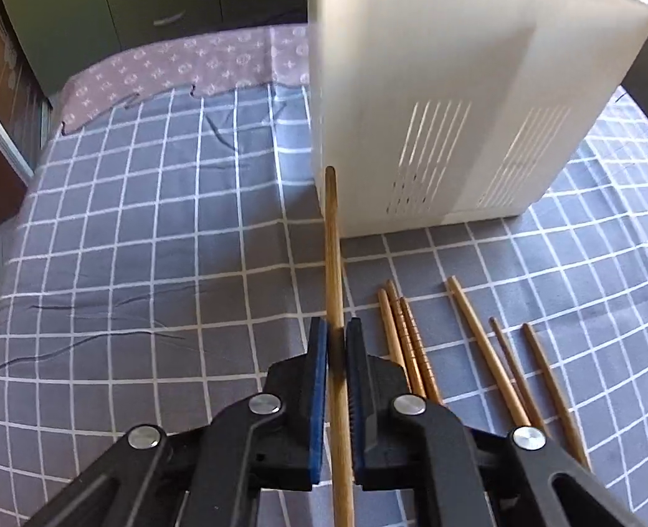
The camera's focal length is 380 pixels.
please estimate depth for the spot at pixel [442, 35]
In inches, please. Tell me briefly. Looks like 3.9 inches.
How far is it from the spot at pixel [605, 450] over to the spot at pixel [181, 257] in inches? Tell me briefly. 10.5 inches or so.
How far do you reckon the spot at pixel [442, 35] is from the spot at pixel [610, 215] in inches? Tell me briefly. 8.7 inches
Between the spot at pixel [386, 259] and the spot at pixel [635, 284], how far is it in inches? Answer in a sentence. I'd say 7.2 inches.
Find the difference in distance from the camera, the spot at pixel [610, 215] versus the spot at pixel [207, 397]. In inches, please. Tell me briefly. Looks like 2.1 inches.
